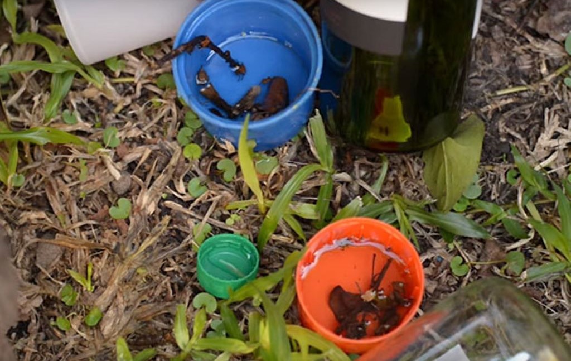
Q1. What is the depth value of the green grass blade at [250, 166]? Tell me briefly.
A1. Maybe 57.3 cm.

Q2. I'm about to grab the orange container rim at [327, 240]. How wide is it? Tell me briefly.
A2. Maybe 6.1 cm.

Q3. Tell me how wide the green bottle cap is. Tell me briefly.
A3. About 3.1 cm across.

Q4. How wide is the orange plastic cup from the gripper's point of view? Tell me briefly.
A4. Looks like 6.1 cm.

